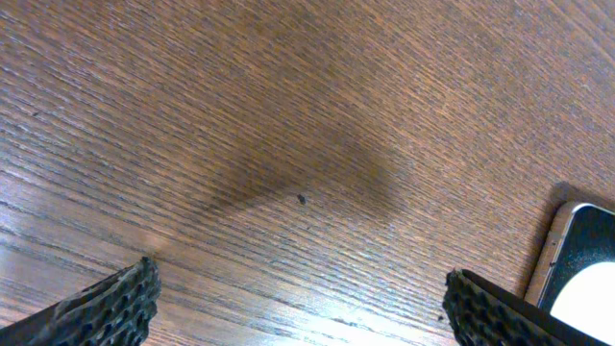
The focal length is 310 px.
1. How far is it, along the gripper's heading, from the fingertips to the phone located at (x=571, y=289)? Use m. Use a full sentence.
The gripper's remaining advance to be level with the phone located at (x=571, y=289) is 0.027 m.
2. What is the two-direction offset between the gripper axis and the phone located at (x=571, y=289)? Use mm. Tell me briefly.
Move the gripper 115 mm right and 31 mm down.
